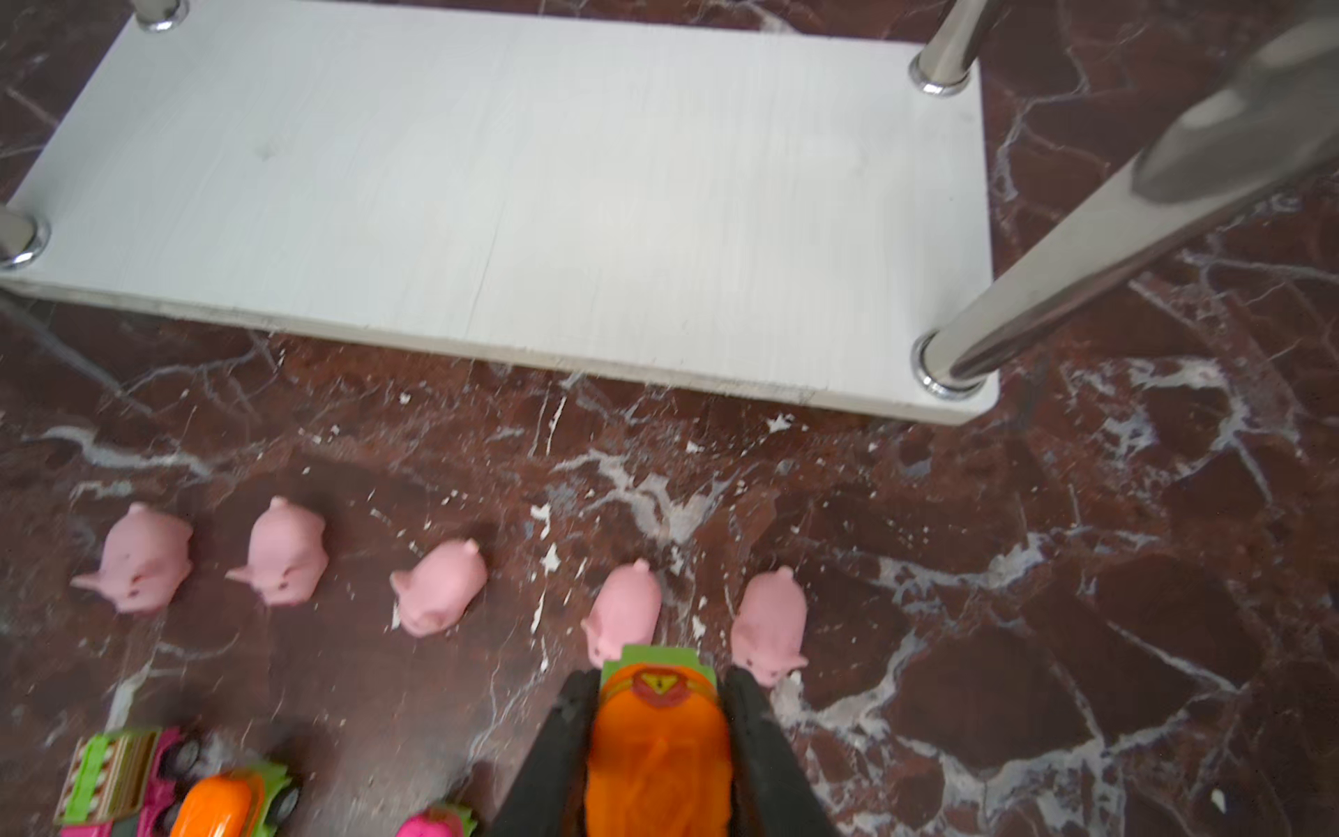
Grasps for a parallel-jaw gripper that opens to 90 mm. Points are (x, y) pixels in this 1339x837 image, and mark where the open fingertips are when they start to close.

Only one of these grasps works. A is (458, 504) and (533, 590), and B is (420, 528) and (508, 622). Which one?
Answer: B

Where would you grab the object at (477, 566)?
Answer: [[427, 543], [478, 633]]

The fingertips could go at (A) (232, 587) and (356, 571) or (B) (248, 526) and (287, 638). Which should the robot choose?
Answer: A

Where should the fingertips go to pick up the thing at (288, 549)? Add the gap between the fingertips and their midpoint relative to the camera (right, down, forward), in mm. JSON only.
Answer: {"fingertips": [[232, 558], [363, 559]], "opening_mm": 72, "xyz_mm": [-186, 67, 249]}

